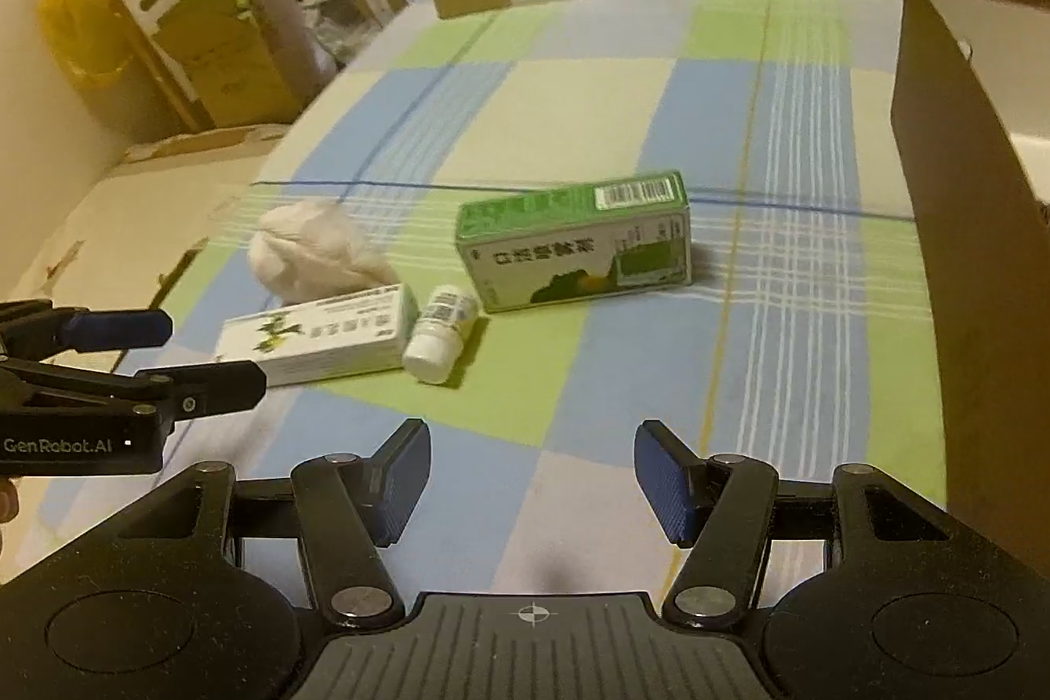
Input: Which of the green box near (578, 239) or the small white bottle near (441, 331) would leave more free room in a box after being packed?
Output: the small white bottle
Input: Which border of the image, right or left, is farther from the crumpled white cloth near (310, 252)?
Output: right
